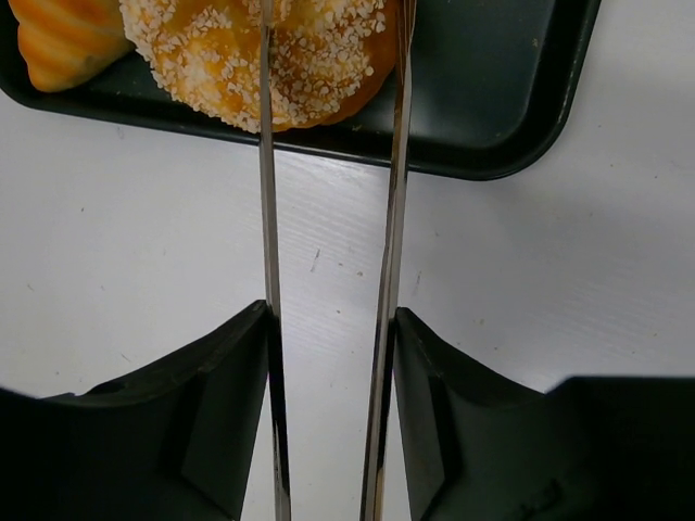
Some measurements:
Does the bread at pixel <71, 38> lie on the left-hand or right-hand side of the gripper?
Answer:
Left, that's it.
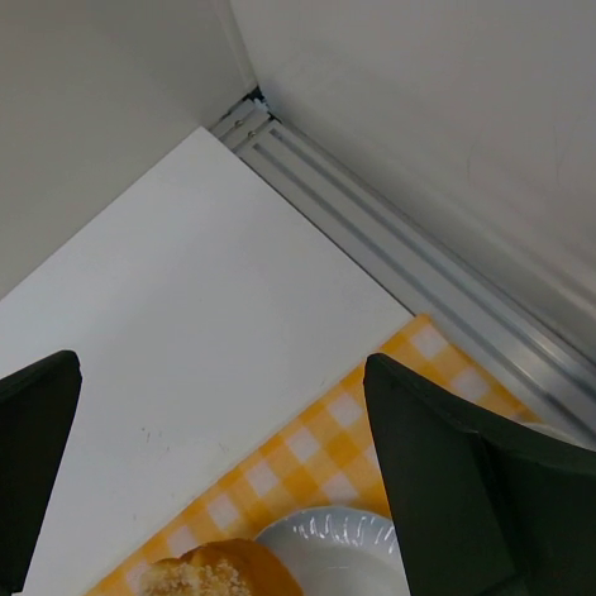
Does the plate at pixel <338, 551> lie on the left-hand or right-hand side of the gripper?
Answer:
Right, that's it.
